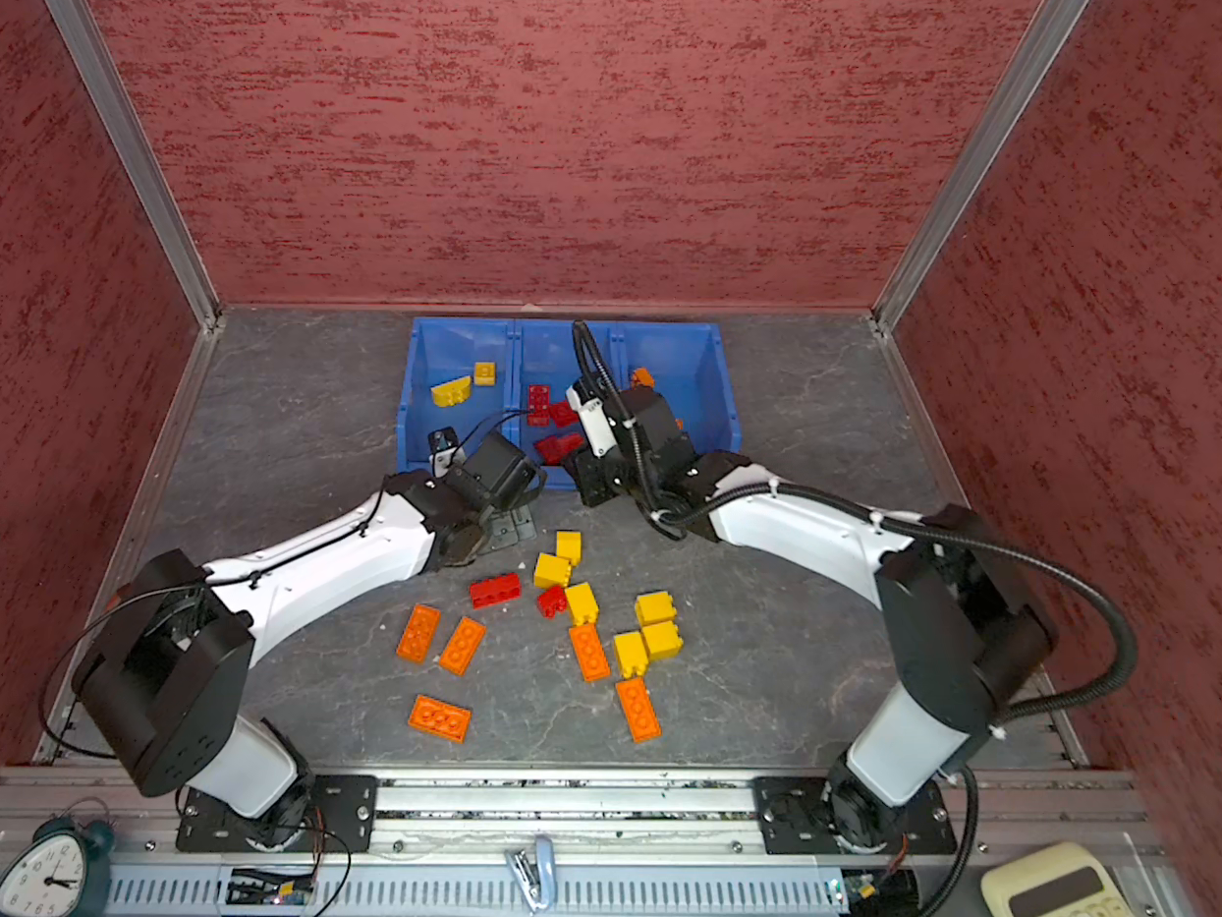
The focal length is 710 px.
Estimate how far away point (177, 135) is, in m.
1.021
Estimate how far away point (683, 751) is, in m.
0.803
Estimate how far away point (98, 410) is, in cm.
97.2
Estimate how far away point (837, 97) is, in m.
0.960
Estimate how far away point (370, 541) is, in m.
0.553
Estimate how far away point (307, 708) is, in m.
0.834
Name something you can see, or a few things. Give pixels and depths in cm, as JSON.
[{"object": "yellow brick", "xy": [444, 395], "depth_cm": 109.5}, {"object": "yellow brick", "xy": [663, 640], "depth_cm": 85.5}, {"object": "orange brick", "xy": [588, 645], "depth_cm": 87.2}, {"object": "orange brick", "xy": [428, 715], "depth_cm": 81.4}, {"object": "green alarm clock", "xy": [67, 857], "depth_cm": 70.1}, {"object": "orange brick", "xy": [643, 719], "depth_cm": 81.7}]
